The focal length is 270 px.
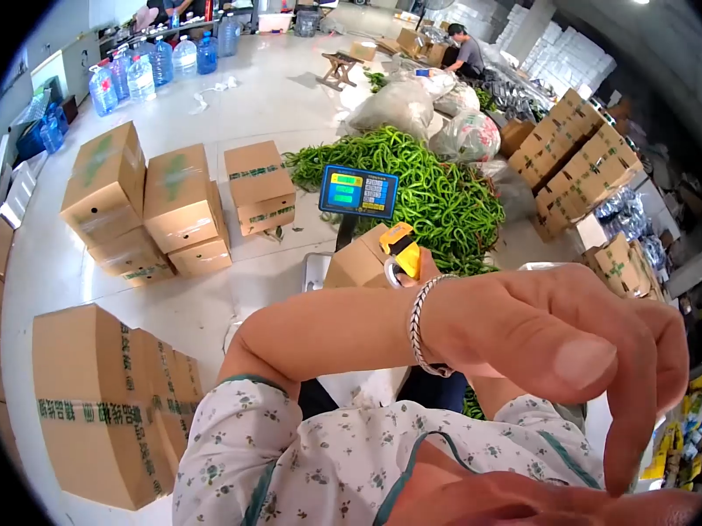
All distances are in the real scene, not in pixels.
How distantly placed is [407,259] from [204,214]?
58.9 cm

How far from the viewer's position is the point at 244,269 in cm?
95.4

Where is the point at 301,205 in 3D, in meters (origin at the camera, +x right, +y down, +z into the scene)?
(-0.222, -0.260, 1.180)

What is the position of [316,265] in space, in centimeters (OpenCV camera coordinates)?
(-12.1, 0.9, 94.4)

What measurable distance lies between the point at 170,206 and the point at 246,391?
0.66 metres

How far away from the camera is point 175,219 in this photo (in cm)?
64.9

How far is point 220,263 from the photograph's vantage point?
92.0 cm

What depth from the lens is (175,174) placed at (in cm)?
62.9

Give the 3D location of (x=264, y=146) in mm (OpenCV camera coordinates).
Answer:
(-372, -491, 1021)

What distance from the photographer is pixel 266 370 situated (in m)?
0.21

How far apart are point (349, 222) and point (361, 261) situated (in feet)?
1.14

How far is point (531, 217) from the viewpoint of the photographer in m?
1.43

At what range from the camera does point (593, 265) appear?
1.03m

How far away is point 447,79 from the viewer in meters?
1.86

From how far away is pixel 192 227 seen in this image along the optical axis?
0.72 metres
